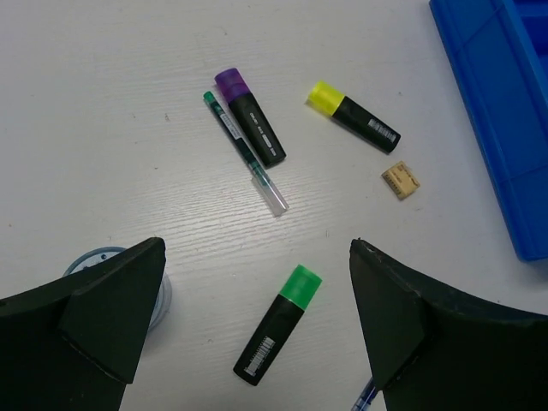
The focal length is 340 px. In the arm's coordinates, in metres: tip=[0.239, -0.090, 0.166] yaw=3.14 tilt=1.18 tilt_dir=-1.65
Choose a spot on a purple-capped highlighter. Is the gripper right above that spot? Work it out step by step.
Purple-capped highlighter: pixel (244, 107)
Going straight down, the gripper lands at: (229, 277)
Gap right in the image ~ 0.006 m
Gap up in the image ~ 0.161 m
Image right, in the arm's axes = (cos(yaw), sin(yaw)) = (cos(3.14), sin(3.14)) = (-1.000, 0.002)
Image up, in the arm's axes = (-sin(yaw), cos(yaw)) = (-0.002, -1.000)
Move = gap right * image right + gap up * image up = 0.006 * (-1.000, 0.002) + 0.161 * (-0.002, -1.000) = (-0.006, -0.161) m
New position = tip + move = (0.239, -0.090) + (-0.006, -0.161) = (0.233, -0.251) m
Length of the move = sqrt((-0.006)**2 + (-0.161)**2) = 0.161 m
Lined up (within 0.02 m)? 0.161 >= 0.02, so no
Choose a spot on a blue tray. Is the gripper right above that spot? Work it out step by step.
Blue tray: pixel (495, 38)
Going straight down, the gripper lands at: (229, 277)
Gap right in the image ~ 0.254 m
Gap up in the image ~ 0.237 m
Image right, in the arm's axes = (cos(yaw), sin(yaw)) = (cos(3.14), sin(3.14)) = (-1.000, 0.002)
Image up, in the arm's axes = (-sin(yaw), cos(yaw)) = (-0.002, -1.000)
Move = gap right * image right + gap up * image up = 0.254 * (-1.000, 0.002) + 0.237 * (-0.002, -1.000) = (-0.254, -0.236) m
New position = tip + move = (0.239, -0.090) + (-0.254, -0.236) = (-0.015, -0.326) m
Length of the move = sqrt((-0.254)**2 + (-0.236)**2) = 0.347 m
Lined up (within 0.02 m)? 0.347 >= 0.02, so no
